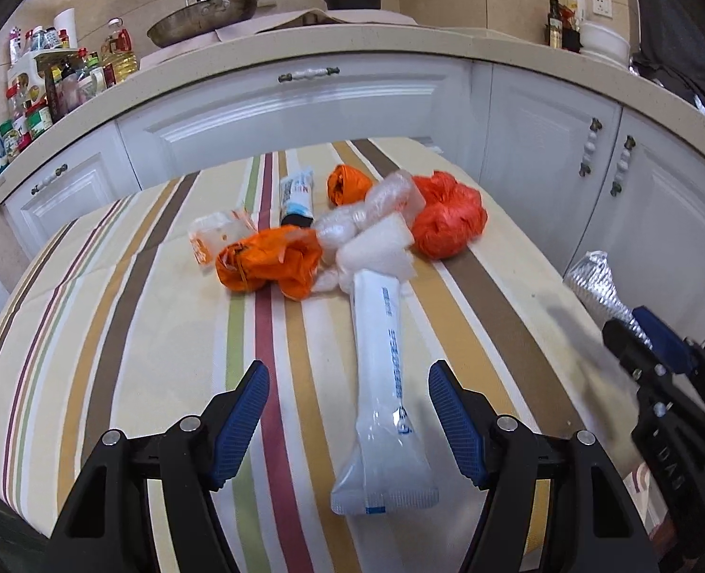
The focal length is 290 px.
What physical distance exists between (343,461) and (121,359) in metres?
0.178

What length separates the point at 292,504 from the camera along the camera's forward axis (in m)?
0.106

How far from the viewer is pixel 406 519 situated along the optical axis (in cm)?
9.8

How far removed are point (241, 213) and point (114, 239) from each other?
0.765 feet

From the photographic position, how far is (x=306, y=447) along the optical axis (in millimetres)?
127

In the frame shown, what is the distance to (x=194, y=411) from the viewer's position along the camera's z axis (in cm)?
14.0

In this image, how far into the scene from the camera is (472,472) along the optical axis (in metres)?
0.063

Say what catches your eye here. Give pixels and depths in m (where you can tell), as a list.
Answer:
- red-orange bag (449, 219): 0.188 m
- crumpled orange bag (269, 266): 0.168 m
- small clear pouch (217, 233)
- striped tablecloth (127, 328): 0.186 m
- printed tube (296, 200): 0.238 m
- small orange wad (347, 186): 0.245 m

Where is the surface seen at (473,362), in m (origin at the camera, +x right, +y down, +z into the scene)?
(0.069, 0.043, 0.153)

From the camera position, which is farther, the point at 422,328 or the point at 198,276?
the point at 198,276

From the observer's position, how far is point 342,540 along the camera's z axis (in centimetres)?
9.3

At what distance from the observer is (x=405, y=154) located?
0.382 metres

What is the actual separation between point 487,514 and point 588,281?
14.9 centimetres

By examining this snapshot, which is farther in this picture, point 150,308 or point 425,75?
point 425,75

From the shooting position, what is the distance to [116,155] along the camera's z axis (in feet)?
1.285

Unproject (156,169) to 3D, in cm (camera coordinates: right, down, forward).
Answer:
(-40.1, -24.3, 46.5)

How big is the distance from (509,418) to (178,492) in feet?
0.303

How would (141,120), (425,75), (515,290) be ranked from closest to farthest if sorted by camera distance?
1. (515,290)
2. (141,120)
3. (425,75)
